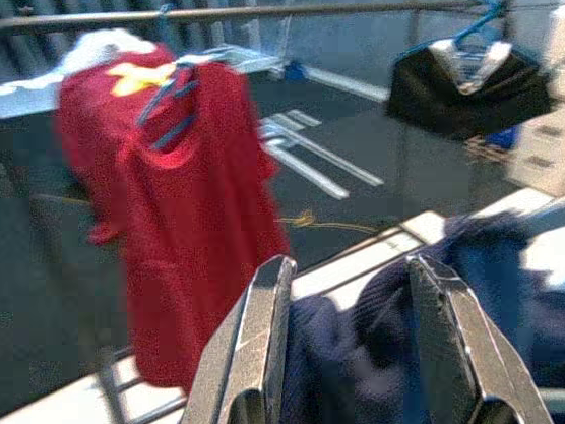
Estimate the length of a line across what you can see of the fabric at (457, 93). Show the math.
Actual size ~ 36.1 cm
Endpoints: (391, 91), (549, 97)
Size in the image = sqrt((549 - 391)**2 + (97 - 91)**2) = 158 px
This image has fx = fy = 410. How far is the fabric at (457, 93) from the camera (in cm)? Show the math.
Distance from the camera = focal length * actual size / size in the image = 410 * 36.1 / 158 = 93.7 cm
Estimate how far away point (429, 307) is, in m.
0.092
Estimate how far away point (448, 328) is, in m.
0.081
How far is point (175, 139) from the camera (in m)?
0.561
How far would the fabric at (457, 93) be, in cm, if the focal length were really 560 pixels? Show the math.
Distance from the camera = focal length * actual size / size in the image = 560 * 36.1 / 158 = 127.9 cm
